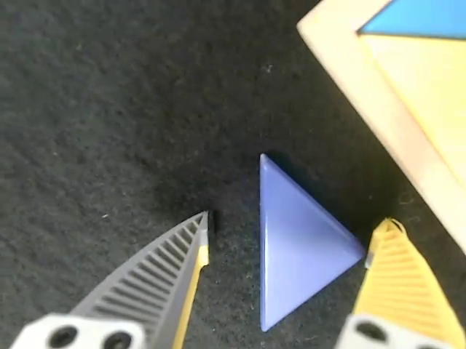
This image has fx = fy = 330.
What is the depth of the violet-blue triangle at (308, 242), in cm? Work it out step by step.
Physical span ~ 3.1 cm
Edge pixels: (260, 242), (358, 242)
Span in the image = 358 - 260 = 98 px
Depth = focal length * physical span / span in the image = 330 * 3.1 / 98 = 10.4 cm
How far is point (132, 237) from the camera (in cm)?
10.9
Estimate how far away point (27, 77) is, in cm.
9.2
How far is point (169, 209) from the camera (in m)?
0.106
